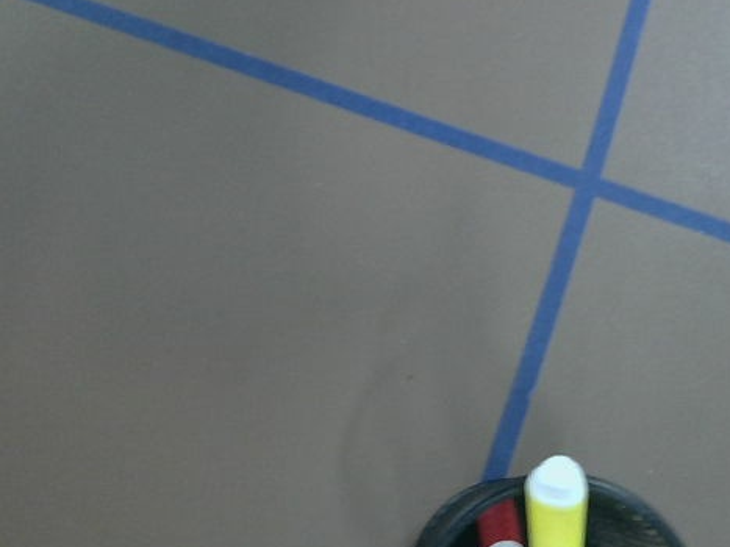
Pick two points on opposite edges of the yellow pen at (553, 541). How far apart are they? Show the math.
Real size ≈ 1.6 cm
Endpoints: (529, 541), (583, 541)
Apparent size = 583 − 529 = 54 px
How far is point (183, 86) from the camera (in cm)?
33.5
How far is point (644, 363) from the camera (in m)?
0.327
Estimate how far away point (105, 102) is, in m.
0.329
